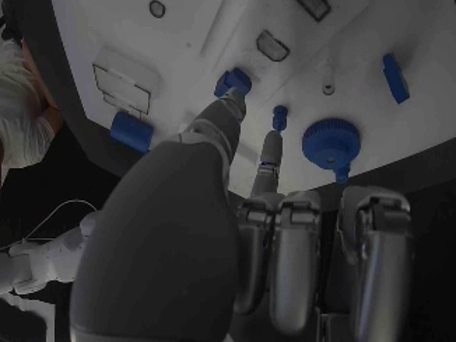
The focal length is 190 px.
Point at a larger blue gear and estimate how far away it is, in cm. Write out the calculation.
Pixel: (332, 145)
Edges: (321, 168), (341, 120)
Size in pixels = sqrt((341 - 321)^2 + (168 - 120)^2) = 52 px
Real size: about 4.6 cm
Distance = focal length * real size / size in pixels = 190 * 4.6 / 52 = 16.8 cm
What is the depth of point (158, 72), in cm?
17.4
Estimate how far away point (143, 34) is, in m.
0.14
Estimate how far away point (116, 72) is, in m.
0.16
